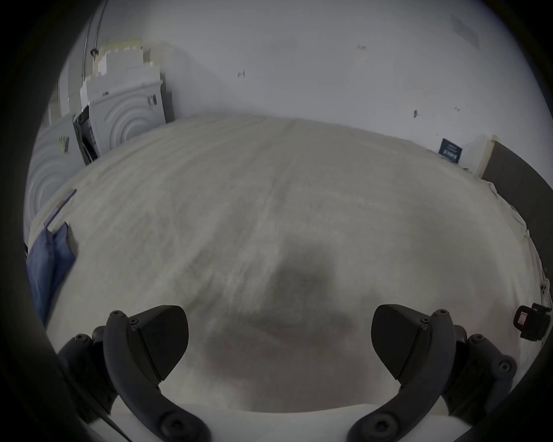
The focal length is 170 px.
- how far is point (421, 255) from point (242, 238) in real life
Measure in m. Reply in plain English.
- Just about 0.187 m.
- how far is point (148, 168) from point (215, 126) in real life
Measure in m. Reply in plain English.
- Just about 0.340 m.
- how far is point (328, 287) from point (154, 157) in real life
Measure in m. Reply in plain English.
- Just about 0.432 m.
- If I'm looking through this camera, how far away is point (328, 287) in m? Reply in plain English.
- Depth: 0.115 m.
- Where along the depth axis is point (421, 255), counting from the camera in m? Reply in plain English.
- Its depth is about 0.133 m.
